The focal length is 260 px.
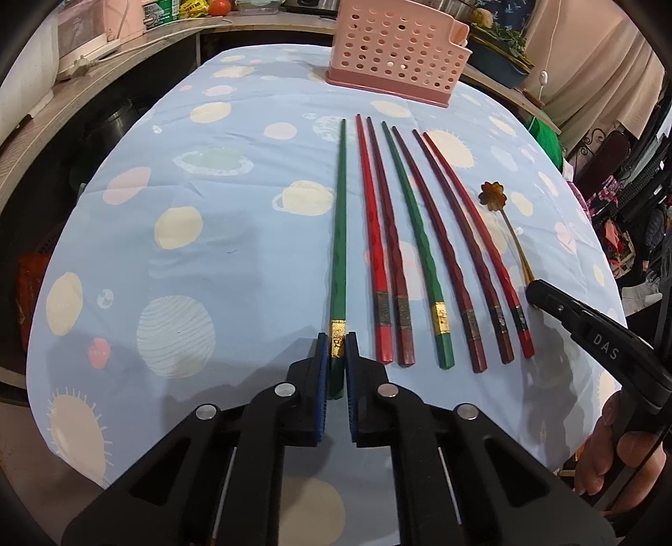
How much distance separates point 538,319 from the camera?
6.28 inches

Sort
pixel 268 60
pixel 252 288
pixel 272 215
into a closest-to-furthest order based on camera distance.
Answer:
pixel 252 288, pixel 272 215, pixel 268 60

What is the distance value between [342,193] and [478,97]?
0.502 meters

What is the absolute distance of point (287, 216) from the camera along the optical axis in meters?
0.161

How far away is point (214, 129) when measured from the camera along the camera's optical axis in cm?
19.5

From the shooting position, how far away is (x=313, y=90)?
258 millimetres

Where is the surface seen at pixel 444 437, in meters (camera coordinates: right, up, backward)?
(0.033, -0.051, -0.062)

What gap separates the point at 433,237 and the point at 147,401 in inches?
8.19

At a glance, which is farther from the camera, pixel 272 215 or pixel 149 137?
pixel 149 137

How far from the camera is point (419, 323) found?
14.3cm

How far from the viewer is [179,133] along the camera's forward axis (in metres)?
0.188

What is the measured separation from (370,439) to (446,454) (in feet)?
0.085

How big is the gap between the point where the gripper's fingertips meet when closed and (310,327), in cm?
1.5

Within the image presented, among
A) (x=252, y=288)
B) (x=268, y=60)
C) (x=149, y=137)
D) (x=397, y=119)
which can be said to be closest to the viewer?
(x=252, y=288)

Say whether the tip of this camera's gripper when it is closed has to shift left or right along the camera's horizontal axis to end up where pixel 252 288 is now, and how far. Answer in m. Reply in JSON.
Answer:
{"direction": "left", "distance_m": 0.046}

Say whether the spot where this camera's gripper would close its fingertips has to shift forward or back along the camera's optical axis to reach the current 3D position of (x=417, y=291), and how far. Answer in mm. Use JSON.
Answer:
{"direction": "forward", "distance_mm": 21}

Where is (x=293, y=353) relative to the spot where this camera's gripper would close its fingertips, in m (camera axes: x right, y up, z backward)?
(-0.021, -0.006, 0.007)

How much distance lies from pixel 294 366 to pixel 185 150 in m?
0.199

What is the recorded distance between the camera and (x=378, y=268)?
0.497 feet

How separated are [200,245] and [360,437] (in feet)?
0.441

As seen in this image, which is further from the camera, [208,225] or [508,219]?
[508,219]

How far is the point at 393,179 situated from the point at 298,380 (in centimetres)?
16.9

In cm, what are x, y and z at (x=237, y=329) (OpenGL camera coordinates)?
(-5.1, -2.9, -12.4)

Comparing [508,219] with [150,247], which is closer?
[150,247]

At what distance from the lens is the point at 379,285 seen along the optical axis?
147 millimetres

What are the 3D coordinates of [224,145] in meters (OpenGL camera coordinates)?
(-0.095, 0.107, -0.185)

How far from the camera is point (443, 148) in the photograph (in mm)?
236
